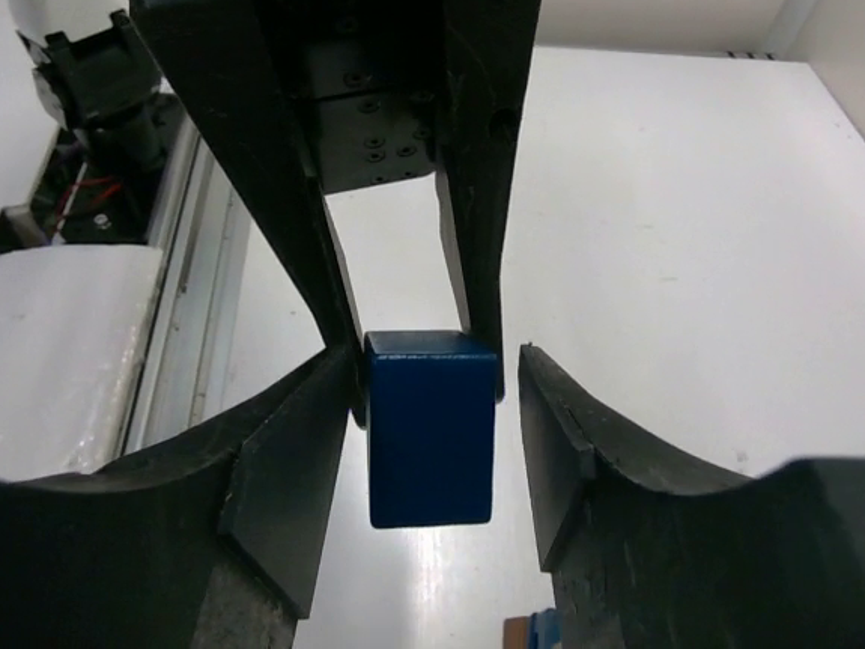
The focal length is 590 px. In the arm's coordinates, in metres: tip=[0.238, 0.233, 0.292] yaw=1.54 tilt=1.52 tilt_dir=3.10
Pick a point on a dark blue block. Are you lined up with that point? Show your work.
Dark blue block: pixel (430, 378)
Where the gripper would land if lowered straight down: (432, 359)
Error right in the image: about -0.001 m
Error up in the image: about -0.010 m
Image right, in the arm's axes = (cos(yaw), sin(yaw)) = (cos(1.54), sin(1.54)) = (0.031, 1.000)
Image up, in the arm's axes = (-sin(yaw), cos(yaw)) = (-1.000, 0.031)
Move = error right * image right + error up * image up = -0.001 * (0.031, 1.000) + (-0.010) * (-1.000, 0.031) = (0.010, -0.001) m
Goal = tip + move = (0.238, 0.233) + (0.010, -0.001) = (0.248, 0.232) m
Length of the move = sqrt(0.010^2 + (-0.001)^2) = 0.010 m
Lined up (within 0.02 m)? 0.010 < 0.02, so yes
